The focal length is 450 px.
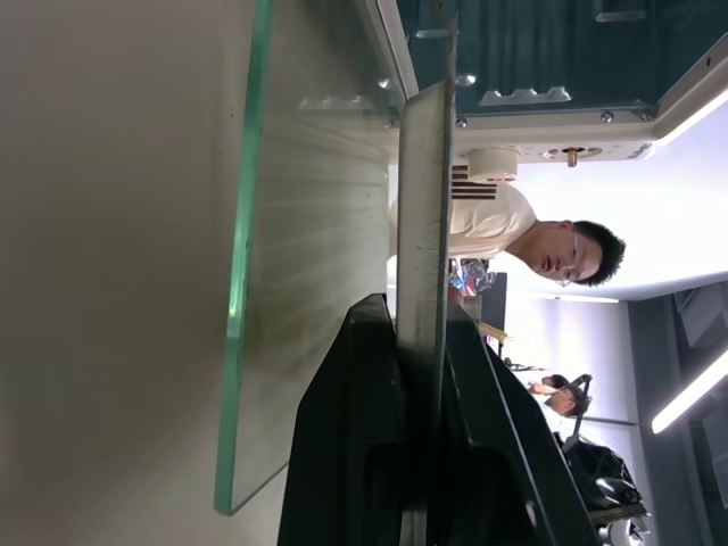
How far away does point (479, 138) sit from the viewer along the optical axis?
0.310 meters

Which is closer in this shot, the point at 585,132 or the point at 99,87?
the point at 99,87

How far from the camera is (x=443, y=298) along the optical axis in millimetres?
62

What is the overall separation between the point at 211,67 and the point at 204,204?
0.037 metres

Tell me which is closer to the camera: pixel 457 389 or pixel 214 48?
pixel 457 389

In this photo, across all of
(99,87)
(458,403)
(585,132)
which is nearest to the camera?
(458,403)

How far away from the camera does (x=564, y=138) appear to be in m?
0.294

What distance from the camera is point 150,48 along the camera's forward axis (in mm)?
102

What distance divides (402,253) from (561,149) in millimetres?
291

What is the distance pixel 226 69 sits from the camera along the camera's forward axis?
0.403 feet

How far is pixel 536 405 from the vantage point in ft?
0.206

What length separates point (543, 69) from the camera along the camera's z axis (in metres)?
0.282

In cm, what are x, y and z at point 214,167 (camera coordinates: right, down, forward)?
(-3.9, -2.9, 12.0)

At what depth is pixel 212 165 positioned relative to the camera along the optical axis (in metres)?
0.120

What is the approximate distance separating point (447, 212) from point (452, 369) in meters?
0.022

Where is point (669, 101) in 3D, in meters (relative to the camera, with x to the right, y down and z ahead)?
(0.181, -0.101, 0.256)

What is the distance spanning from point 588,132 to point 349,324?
0.278 meters

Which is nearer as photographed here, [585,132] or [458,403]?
[458,403]

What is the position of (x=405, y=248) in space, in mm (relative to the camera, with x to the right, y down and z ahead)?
(6, -4, 65)

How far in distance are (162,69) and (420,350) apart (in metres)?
0.092

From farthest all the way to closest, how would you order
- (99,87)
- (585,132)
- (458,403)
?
(585,132) → (99,87) → (458,403)

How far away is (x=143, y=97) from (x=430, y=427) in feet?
0.310

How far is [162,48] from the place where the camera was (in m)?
0.105
